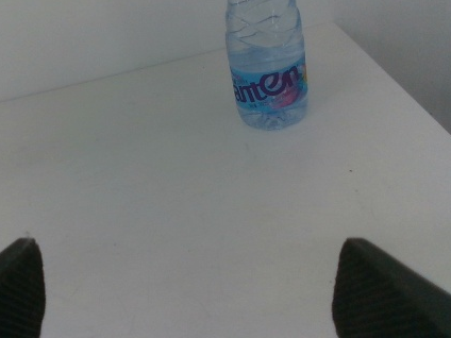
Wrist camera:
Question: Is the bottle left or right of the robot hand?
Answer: right

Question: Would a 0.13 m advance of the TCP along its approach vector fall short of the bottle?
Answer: yep

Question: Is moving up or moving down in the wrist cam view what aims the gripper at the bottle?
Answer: up

